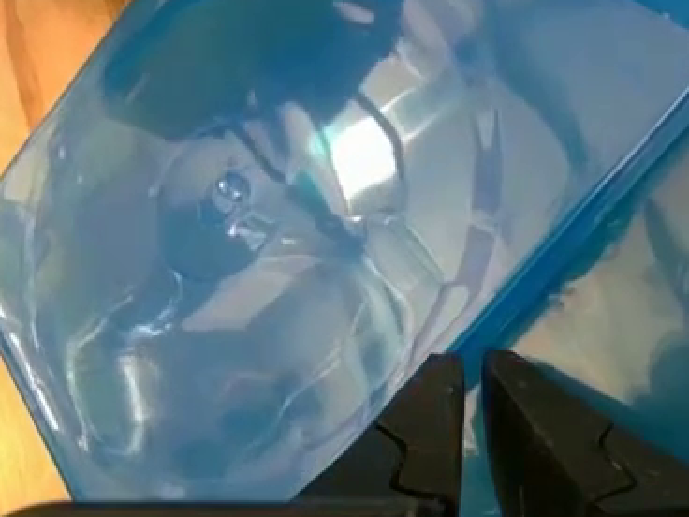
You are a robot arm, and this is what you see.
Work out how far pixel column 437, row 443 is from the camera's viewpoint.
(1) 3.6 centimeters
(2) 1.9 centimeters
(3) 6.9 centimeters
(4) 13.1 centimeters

(3)

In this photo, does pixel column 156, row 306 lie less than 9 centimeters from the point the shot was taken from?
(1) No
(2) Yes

(1)

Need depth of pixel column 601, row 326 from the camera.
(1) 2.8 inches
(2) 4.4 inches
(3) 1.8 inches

(2)

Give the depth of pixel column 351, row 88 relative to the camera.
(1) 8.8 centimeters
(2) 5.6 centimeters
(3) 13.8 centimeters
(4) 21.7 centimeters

(3)

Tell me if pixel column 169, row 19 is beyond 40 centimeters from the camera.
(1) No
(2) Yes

(1)

